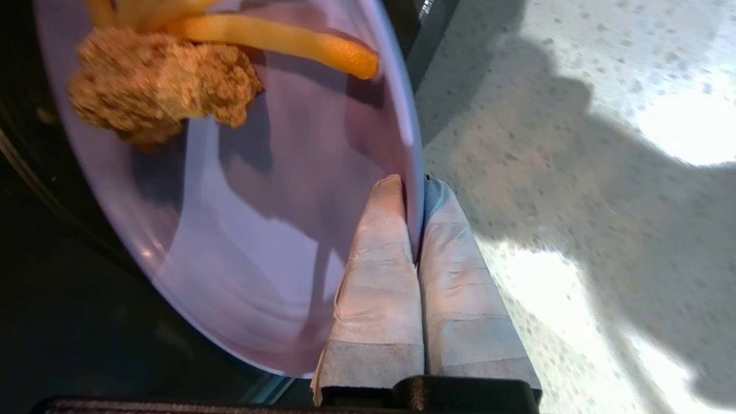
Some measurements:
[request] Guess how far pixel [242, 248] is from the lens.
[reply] 20.0 cm
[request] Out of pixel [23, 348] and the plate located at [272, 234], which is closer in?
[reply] The plate located at [272, 234]
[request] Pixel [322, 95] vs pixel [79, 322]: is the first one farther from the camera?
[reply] No
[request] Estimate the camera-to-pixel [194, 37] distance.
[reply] 14.6 cm
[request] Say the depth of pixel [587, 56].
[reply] 15.9 cm
